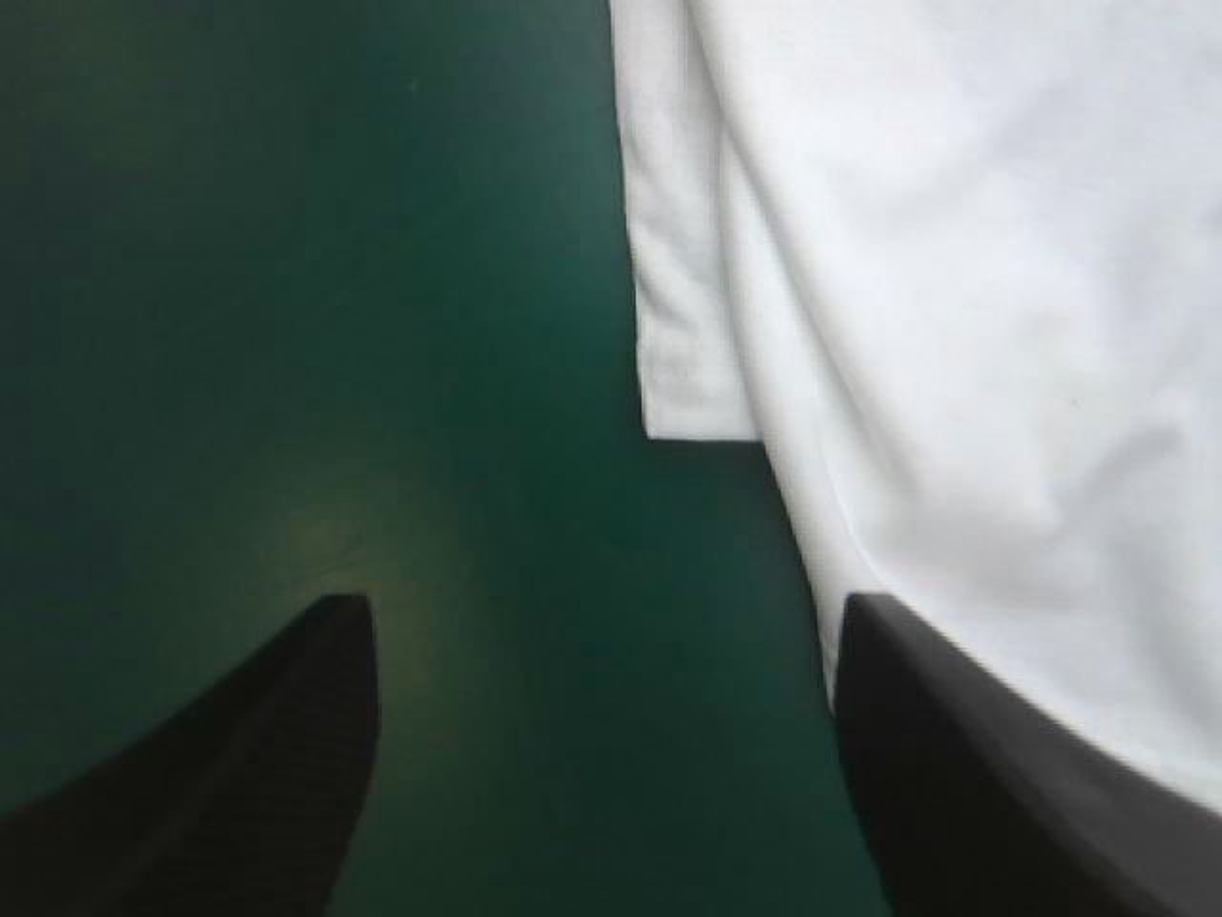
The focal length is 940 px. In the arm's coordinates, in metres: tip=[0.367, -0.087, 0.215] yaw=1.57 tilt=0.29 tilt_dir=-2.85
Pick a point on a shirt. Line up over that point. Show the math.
Shirt: pixel (688, 363)
Where the gripper would land: (652, 487)
Error right in the picture ≈ 0.010 m
Error up in the picture ≈ 0.033 m
Picture right, in the arm's axes = (cos(yaw), sin(yaw)) = (cos(1.57), sin(1.57)) = (0.001, 1.000)
Picture up, in the arm's axes = (-sin(yaw), cos(yaw)) = (-1.000, 0.001)
Move = error right · picture right + error up · picture up = 0.010 · (0.001, 1.000) + 0.033 · (-1.000, 0.001) = (-0.033, 0.010) m
Target = tip + move = (0.367, -0.087) + (-0.033, 0.010) = (0.334, -0.077) m
Length of the move = √((-0.033)² + 0.010²) = 0.034 m
Lined up to begin with (within 0.02 m)? 0.034 ≥ 0.02, so no
